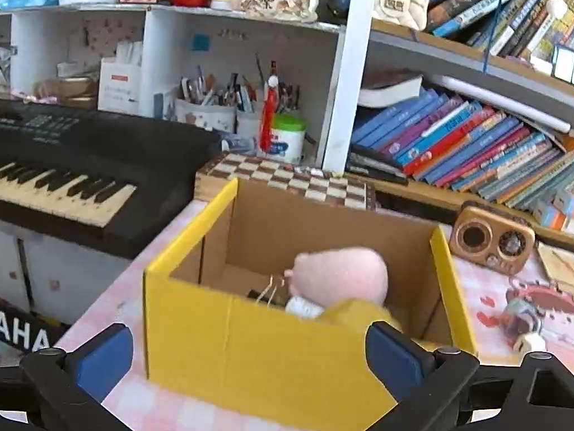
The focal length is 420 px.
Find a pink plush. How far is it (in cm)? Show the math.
Pixel: (331, 276)
Endpoints: (289, 279), (387, 275)
Span in the image = √((387 − 289)² + (279 − 275)²) = 98 px
True span ≈ 10.4 cm
Depth = focal length × true span ÷ span in the image = 420 × 10.4 ÷ 98 = 44.6 cm
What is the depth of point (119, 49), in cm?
92.4
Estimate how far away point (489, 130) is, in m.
0.725
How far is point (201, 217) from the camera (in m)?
0.371
